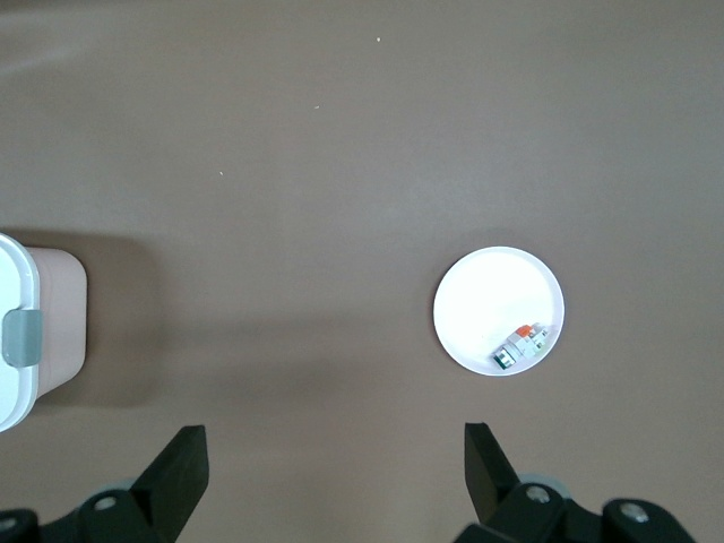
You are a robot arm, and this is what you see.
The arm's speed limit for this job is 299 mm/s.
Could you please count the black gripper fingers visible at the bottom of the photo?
Two gripper fingers.
what's the real distance the point at (123, 390) to the point at (406, 498)
0.457 metres
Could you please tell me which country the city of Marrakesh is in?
Marrakesh is in Morocco.
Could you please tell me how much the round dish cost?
The photo can't show that.
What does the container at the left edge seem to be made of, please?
It seems to be made of plastic.
Let me check the distance from the white plate at (487, 299) to the point at (707, 89).
0.427 metres
Depth estimate for the white plate at (487, 299), please.
0.631 metres
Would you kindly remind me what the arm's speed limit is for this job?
The arm's speed limit is 299 mm/s.
